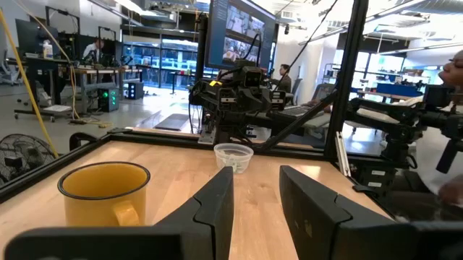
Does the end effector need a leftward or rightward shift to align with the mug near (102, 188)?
Should be left.
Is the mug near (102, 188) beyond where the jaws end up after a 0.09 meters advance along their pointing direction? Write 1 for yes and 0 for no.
1
